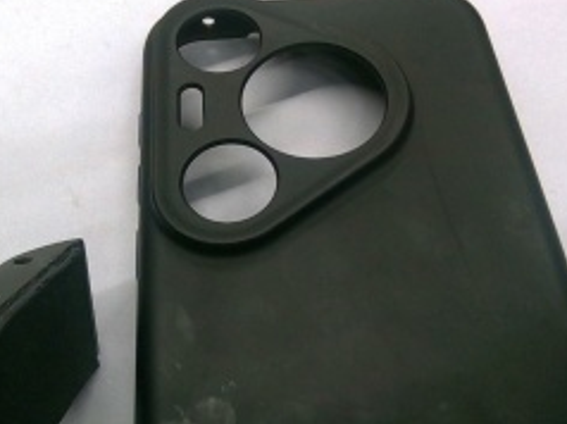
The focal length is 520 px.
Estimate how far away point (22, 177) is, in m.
0.110
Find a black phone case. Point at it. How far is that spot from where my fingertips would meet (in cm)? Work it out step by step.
Where the fingertips would meet: at (335, 282), depth ≈ 11.2 cm
Black phone case: at (356, 313), depth ≈ 8.6 cm
Forward = object depth - fingertip depth = 8.6 - 11.2 = -2.6 cm
Right of the fingertips ≈ 0.1 cm
Down from the fingertips ≈ 0.4 cm
Total distance = √(forward² + right² + down²) = √((-2.6)² + 0.1² + 0.4²) = 2.6 cm
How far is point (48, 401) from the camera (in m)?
0.073
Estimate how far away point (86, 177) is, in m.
0.110
